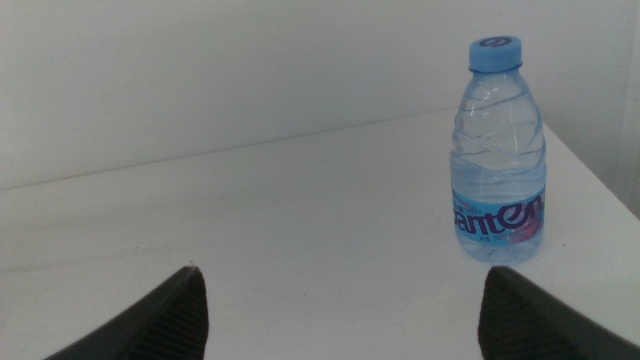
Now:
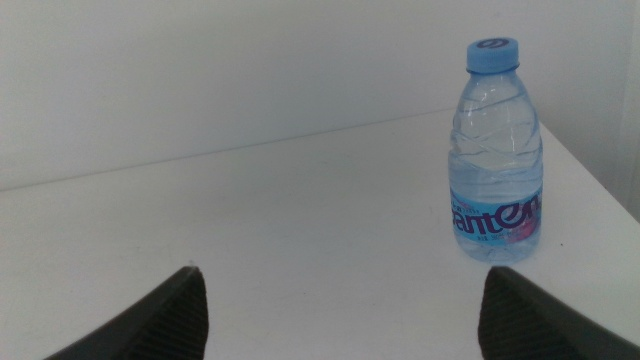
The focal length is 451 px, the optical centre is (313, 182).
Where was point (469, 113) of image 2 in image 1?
[471, 112]
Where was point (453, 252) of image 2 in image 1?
[455, 252]
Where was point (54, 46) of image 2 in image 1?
[54, 44]
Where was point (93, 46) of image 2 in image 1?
[93, 44]
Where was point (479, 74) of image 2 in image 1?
[482, 73]
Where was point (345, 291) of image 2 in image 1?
[346, 292]
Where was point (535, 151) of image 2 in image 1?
[538, 151]
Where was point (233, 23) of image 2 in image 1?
[233, 21]
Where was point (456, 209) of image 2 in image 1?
[458, 209]
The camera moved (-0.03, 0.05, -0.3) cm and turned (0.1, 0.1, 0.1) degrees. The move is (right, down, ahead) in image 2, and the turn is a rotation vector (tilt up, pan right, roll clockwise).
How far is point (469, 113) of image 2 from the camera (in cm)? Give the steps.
In image 1: (471, 112)
Lens distortion: small
Without the rotation = (471, 112) rotated by (-0.1, -0.1, -0.1) degrees = (470, 113)
Disparity in x = 470 - 469 = 1 px, too small to triangulate
Estimated depth ≈ 29.6 cm
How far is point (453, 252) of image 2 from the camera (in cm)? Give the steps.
In image 1: (455, 252)
Lens distortion: small
Without the rotation = (455, 252) rotated by (-0.1, -0.1, -0.1) degrees = (454, 253)
Disparity in x = 454 - 453 = 1 px, too small to triangulate
Estimated depth ≈ 37.4 cm
